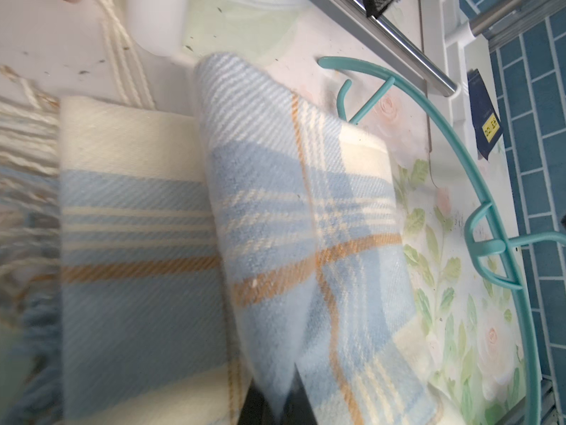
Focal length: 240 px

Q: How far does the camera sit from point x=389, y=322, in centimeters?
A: 14.8
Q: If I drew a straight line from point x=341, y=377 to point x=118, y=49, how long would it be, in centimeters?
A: 21.5
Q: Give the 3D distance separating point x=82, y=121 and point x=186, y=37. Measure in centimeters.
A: 9.6
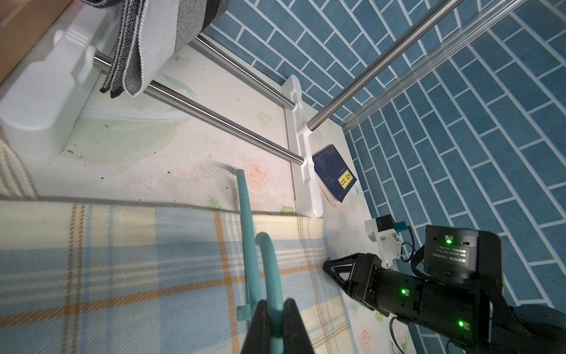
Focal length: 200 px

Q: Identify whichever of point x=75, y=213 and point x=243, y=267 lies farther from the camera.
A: point x=243, y=267
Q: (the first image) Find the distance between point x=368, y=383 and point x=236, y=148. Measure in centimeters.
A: 12.6
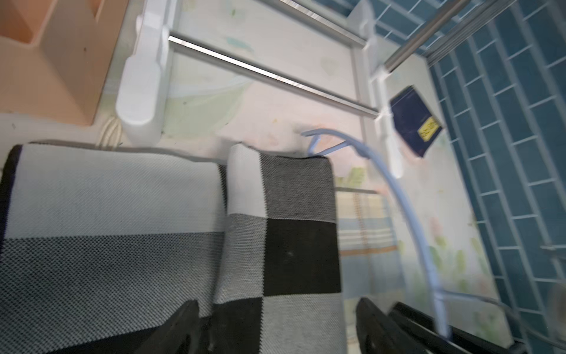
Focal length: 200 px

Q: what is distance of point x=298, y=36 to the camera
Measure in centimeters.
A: 37.4
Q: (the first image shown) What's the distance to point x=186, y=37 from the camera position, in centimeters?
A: 17.5
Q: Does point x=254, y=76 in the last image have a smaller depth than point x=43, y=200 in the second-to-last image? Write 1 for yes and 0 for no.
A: 0
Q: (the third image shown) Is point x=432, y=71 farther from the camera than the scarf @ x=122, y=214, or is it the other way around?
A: point x=432, y=71
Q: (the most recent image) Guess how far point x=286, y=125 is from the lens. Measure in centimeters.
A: 30.8
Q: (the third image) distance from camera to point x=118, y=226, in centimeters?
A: 17.5
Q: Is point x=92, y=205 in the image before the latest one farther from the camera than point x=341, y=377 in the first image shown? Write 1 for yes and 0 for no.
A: 1
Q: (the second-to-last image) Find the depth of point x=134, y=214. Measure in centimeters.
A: 20.1
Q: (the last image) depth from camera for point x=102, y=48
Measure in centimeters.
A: 20.0
